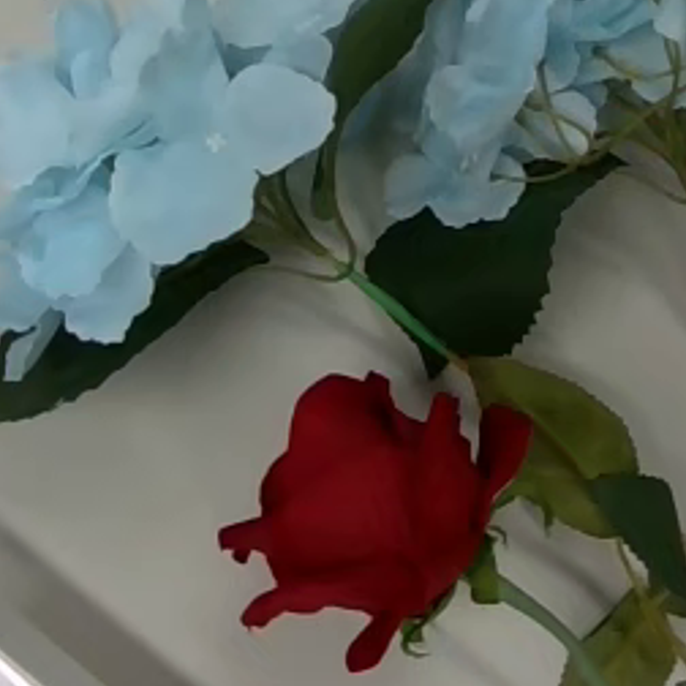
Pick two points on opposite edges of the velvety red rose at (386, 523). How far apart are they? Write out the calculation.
Physical size ≈ 6.0 cm
Opposite edges: (279, 459), (465, 571)
Apparent size = √((465 - 279)² + (571 - 459)²) = 217 px
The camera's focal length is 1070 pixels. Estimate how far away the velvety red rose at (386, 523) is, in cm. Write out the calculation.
Depth = focal length × physical size / apparent size = 1070 × 6.0 / 217 = 29.6 cm
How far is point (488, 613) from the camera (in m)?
0.351
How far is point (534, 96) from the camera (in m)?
0.313
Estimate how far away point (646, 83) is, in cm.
32.0
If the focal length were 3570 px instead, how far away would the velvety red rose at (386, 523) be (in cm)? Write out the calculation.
Depth = focal length × physical size / apparent size = 3570 × 6.0 / 217 = 98.7 cm
